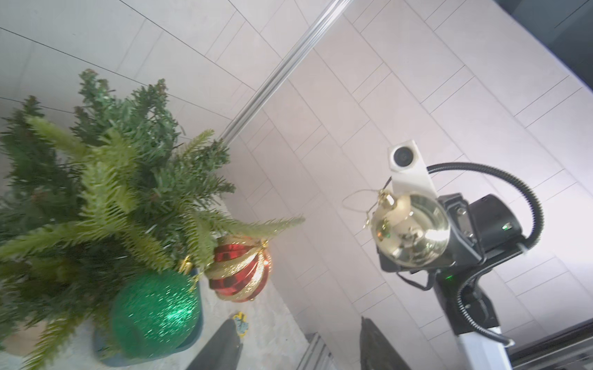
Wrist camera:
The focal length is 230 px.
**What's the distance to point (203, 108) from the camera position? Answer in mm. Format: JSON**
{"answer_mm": 719}

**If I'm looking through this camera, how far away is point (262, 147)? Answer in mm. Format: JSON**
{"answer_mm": 844}

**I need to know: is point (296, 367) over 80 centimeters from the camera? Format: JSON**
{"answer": false}

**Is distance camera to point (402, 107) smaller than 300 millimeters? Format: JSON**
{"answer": false}

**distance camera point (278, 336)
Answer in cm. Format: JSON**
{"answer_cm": 63.9}

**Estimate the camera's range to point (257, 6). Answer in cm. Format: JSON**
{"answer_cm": 57.5}

